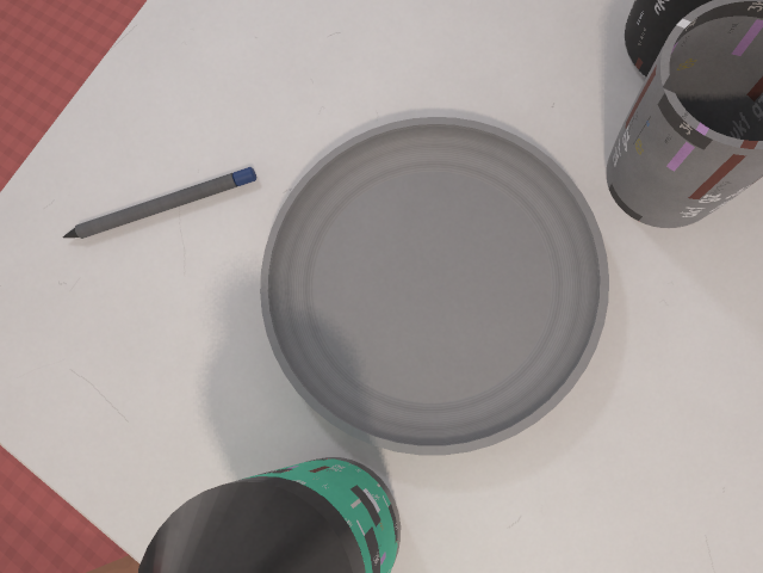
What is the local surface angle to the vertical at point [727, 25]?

Approx. 0°.

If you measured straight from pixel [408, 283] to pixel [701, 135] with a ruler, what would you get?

Approx. 15.0 cm.

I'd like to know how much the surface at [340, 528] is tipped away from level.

Approx. 90°.

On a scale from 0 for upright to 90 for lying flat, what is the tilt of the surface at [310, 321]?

Approx. 67°.

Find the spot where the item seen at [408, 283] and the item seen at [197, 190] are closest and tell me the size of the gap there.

Approx. 3.4 cm.

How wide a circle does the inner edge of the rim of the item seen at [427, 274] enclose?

Approx. 16.8 cm.

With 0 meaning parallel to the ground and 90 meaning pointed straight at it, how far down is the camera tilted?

Approx. 75°.

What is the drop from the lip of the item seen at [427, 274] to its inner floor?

Approx. 1.5 cm.

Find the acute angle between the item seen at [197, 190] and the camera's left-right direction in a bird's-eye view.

Approx. 16°.

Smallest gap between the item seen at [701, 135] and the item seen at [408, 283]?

Approx. 1.9 cm.

